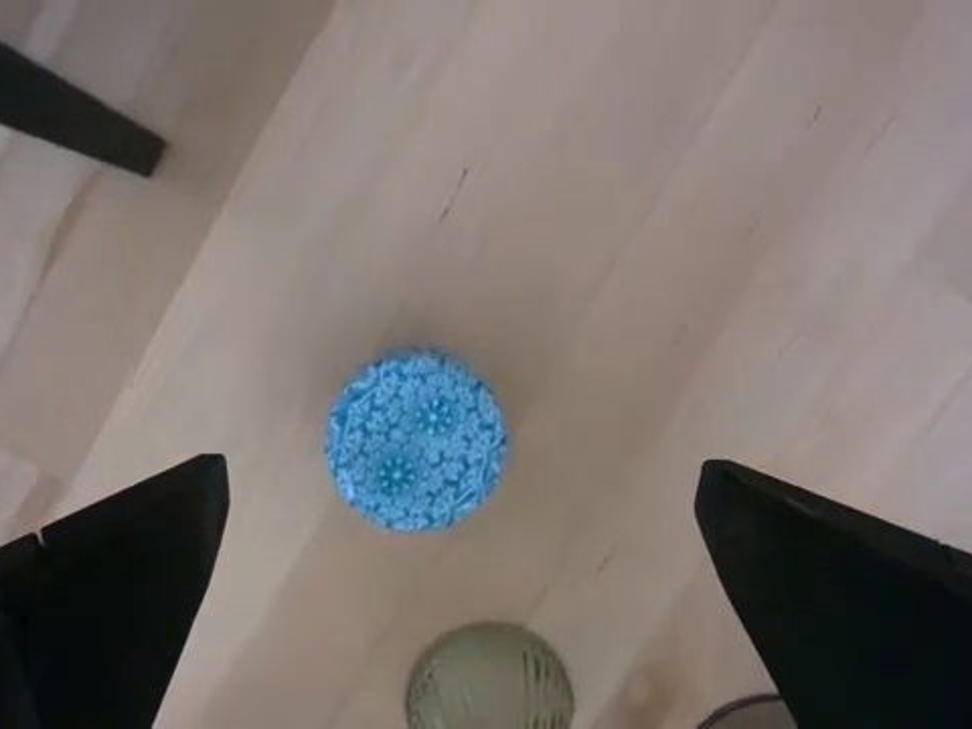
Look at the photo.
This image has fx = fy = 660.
What distance is the light blue patterned round holder at (414, 440) from the robot's fingertips?
=> 111 mm
